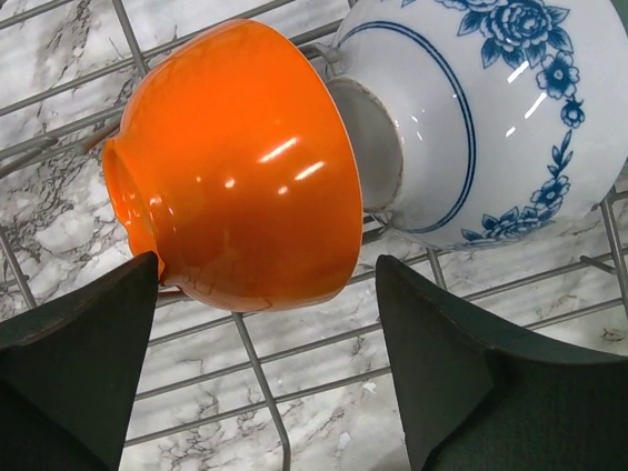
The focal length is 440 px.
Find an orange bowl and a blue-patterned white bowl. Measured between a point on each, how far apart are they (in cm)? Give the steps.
Orange bowl: at (231, 176), depth ≈ 12.9 cm
Blue-patterned white bowl: at (484, 88), depth ≈ 11.9 cm
Offset across the image ≈ 7.4 cm
Depth offset = 12.9 - 11.9 = 1.0 cm
Total distance = √(offset across the image² + depth offset²) = √(7.4² + 1.0²) = 7.5 cm
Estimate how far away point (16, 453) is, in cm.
7.3
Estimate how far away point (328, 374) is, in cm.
27.6
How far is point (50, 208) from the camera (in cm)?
27.0
